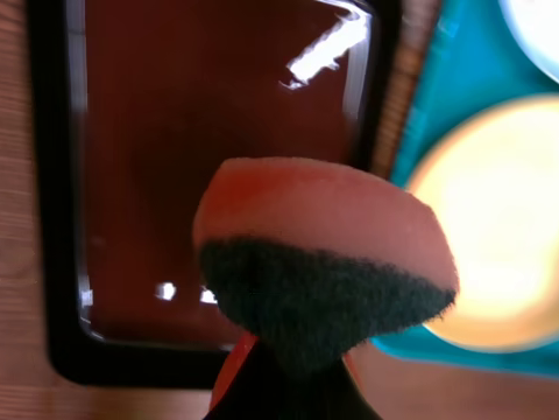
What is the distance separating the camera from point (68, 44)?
0.716ft

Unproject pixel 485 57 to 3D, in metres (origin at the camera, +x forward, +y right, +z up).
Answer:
(0.231, 0.129, 0.095)

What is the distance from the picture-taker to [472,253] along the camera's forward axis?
0.27 m

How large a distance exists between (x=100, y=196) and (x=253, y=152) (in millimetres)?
104

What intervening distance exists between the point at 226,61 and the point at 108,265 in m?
0.16

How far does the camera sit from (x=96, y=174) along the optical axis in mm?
247

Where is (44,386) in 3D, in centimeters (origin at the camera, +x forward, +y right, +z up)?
(30.5, -18.6, -14.0)

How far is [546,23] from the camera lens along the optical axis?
22.1 centimetres

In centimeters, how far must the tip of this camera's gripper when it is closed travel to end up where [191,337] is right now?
21.7

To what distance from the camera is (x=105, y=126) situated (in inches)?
9.35

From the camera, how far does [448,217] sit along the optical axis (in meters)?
0.26

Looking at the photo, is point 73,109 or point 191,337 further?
point 191,337

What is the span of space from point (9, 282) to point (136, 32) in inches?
7.73

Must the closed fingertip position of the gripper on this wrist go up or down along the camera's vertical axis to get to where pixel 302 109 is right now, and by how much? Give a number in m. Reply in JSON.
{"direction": "up", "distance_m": 0.097}

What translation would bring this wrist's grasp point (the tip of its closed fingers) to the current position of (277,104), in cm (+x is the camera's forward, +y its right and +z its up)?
(14.2, -0.4, 10.0)

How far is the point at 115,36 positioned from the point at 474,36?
0.702ft

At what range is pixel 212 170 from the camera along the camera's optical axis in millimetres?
249

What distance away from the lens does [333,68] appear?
0.23 meters

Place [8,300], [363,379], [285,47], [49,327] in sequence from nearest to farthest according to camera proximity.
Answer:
[285,47] < [49,327] < [8,300] < [363,379]

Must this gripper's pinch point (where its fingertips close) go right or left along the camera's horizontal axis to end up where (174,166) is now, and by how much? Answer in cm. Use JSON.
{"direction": "left", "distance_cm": 7.1}

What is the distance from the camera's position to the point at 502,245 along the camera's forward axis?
0.27 m

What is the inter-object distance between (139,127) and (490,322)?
29.7cm

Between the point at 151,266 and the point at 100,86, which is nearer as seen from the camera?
the point at 100,86

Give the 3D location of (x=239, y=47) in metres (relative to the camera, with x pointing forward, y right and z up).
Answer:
(0.225, -0.024, 0.096)

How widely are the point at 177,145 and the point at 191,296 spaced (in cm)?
11.0

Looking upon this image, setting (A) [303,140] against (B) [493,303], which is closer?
(A) [303,140]

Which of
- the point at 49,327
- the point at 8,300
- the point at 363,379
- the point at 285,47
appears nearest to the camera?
the point at 285,47
